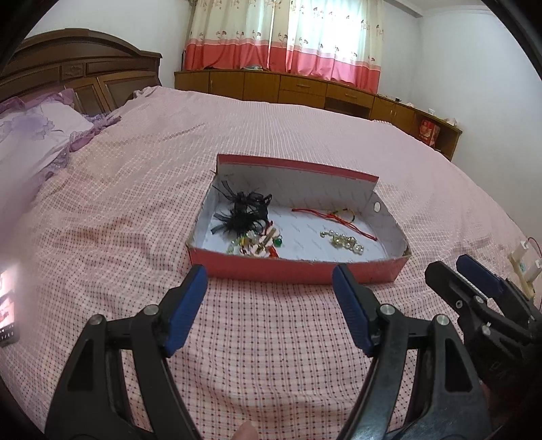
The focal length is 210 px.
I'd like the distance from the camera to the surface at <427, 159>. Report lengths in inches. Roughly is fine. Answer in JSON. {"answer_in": 30}
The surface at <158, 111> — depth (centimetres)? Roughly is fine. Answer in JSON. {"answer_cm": 73}
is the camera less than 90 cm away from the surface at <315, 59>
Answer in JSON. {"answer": false}
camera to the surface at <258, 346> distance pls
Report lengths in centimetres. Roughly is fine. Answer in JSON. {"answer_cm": 16}
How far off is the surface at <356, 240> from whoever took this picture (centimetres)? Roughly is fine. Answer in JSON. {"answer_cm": 30}
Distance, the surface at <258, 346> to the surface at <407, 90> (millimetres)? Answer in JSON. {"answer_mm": 3393}
